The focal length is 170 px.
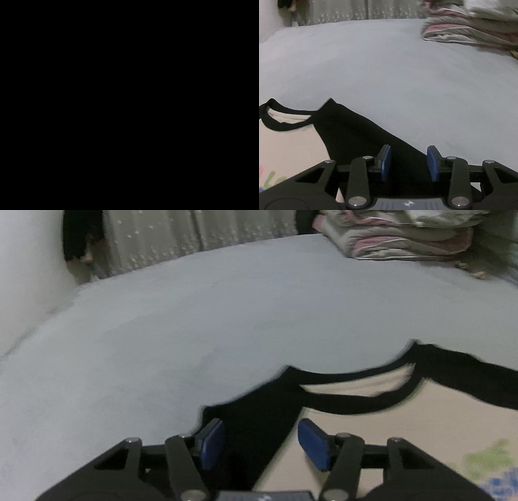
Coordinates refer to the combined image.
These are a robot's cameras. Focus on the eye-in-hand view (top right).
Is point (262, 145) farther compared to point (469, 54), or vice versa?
point (469, 54)

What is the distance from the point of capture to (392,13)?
6.606ft

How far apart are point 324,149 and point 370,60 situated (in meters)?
0.312

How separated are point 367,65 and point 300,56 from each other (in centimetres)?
30.0

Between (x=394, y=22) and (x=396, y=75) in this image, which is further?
(x=394, y=22)

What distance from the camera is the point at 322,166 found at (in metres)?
0.084

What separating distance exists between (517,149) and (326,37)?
0.838 metres

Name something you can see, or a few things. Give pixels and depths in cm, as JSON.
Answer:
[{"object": "pillow", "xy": [489, 11], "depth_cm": 41.9}, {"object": "shirt", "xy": [285, 140], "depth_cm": 21.9}]

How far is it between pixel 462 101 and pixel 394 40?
427 mm

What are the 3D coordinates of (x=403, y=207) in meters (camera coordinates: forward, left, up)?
(0.054, -0.004, -0.036)

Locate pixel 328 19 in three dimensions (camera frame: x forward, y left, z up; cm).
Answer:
(218.9, 88.3, 120.1)

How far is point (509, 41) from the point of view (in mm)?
498

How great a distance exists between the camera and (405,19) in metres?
1.062

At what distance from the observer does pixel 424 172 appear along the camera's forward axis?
0.140 meters

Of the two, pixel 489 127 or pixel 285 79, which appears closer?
pixel 489 127

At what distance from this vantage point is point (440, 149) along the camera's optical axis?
19.7 cm

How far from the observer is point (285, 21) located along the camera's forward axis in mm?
2148

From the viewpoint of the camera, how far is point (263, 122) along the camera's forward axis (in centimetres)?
25.1
